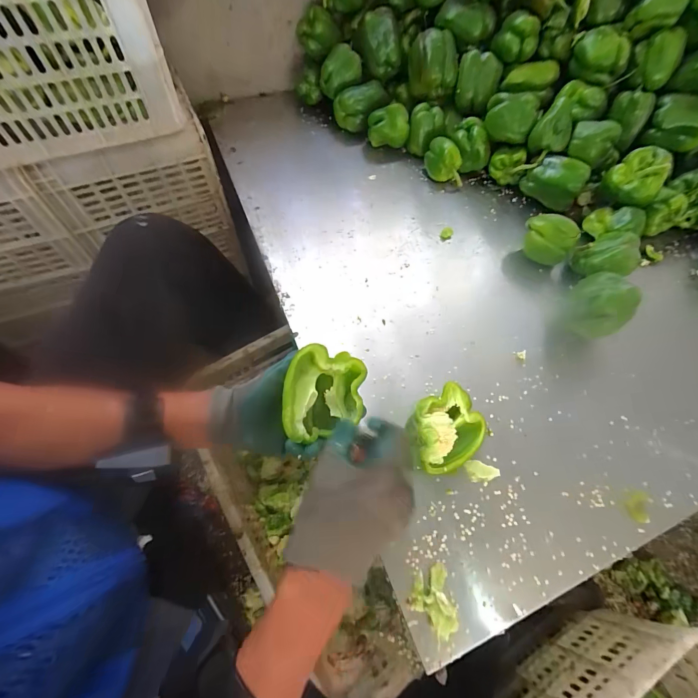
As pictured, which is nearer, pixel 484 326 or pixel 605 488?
pixel 605 488

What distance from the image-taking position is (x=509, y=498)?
1.389 feet

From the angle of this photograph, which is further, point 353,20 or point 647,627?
point 353,20

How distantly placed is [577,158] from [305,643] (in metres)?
0.886

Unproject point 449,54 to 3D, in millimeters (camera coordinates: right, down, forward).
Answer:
(217, -633, 726)

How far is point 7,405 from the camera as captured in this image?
308mm

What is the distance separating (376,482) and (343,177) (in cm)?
64.2

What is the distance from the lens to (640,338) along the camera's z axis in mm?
551

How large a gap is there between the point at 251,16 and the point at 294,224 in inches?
17.03

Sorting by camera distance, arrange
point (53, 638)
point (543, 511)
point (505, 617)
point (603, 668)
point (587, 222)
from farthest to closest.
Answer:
point (587, 222)
point (603, 668)
point (543, 511)
point (505, 617)
point (53, 638)

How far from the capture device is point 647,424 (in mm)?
483

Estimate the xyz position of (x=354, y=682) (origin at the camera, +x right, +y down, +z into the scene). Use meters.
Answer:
(0.008, 0.470, 0.477)

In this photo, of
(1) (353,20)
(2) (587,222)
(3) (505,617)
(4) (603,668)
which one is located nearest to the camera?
(3) (505,617)

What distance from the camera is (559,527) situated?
411 millimetres

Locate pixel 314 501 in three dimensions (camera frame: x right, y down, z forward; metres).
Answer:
(-0.029, 0.127, 0.281)

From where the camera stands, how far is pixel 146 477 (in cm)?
34.0

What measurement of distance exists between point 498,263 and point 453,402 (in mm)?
326

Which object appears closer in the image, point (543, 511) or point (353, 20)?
point (543, 511)

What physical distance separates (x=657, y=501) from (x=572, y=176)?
582 millimetres

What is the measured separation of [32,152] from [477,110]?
0.826m

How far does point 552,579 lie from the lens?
0.385m

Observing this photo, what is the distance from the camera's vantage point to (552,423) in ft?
1.563

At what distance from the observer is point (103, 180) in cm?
57.1
